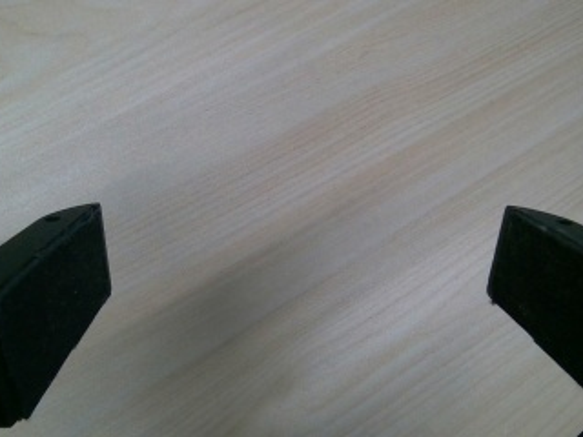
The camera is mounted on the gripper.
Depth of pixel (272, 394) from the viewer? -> In this image, the depth of pixel (272, 394) is roughly 14.1 cm.
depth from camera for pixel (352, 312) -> Measured from the camera, pixel (352, 312) is 15.4 cm away.
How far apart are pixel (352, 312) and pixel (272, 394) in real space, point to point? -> The estimated distance from pixel (272, 394) to pixel (352, 312) is 4.2 cm.
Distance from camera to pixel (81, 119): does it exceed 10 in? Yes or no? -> No.
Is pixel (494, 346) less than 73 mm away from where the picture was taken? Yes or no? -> No.
